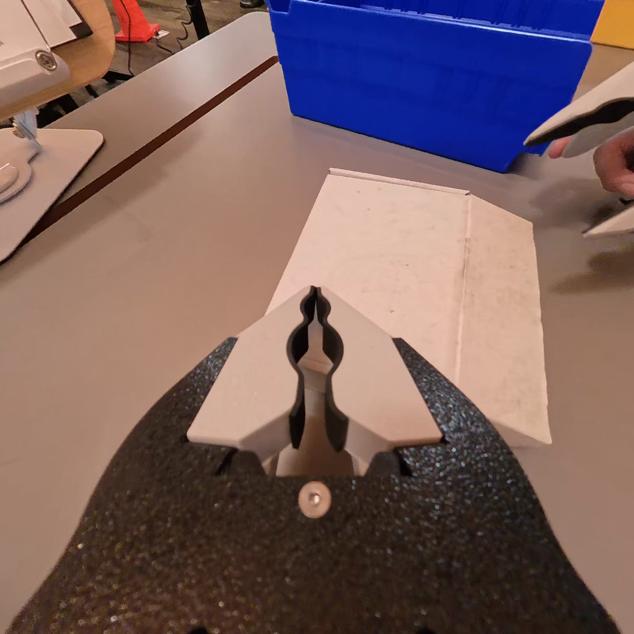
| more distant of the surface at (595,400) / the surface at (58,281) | The surface at (58,281). |
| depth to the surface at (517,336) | 144 mm. |
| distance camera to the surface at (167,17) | 2565 mm. |
